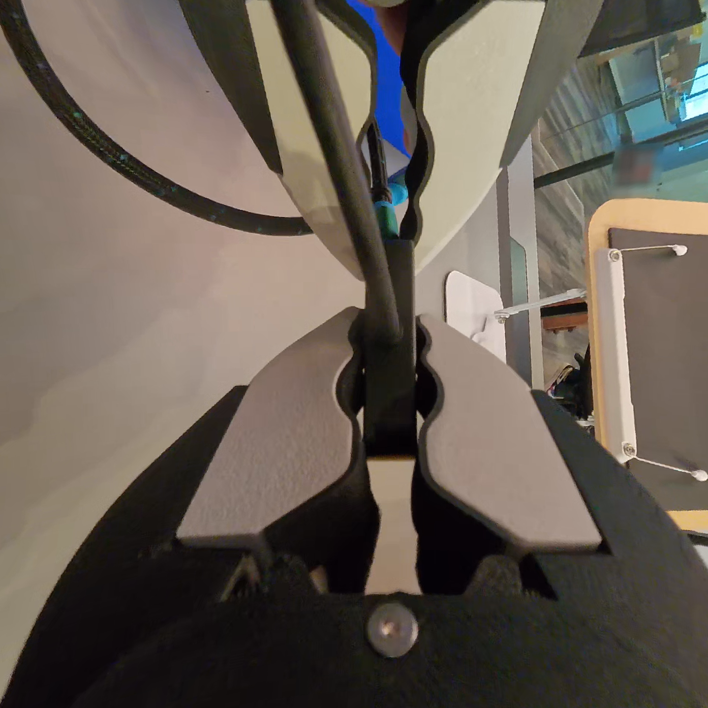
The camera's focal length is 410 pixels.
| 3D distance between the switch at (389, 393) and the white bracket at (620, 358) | 36.4 cm |
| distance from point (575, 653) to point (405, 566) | 38.1 cm |
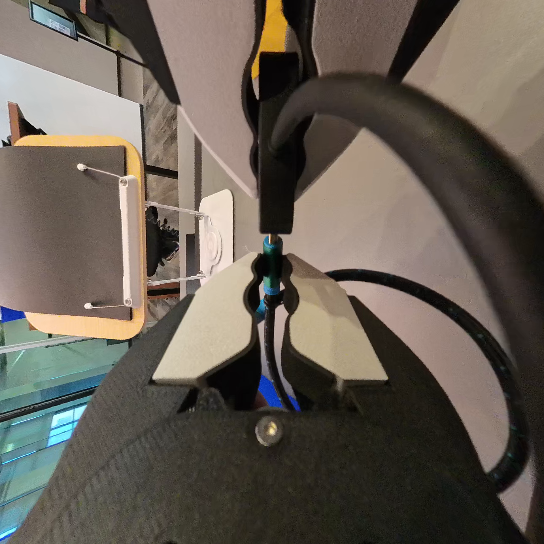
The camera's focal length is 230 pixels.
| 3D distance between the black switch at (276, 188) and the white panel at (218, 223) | 42.3 cm |
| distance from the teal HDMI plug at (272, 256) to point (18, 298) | 55.6 cm |
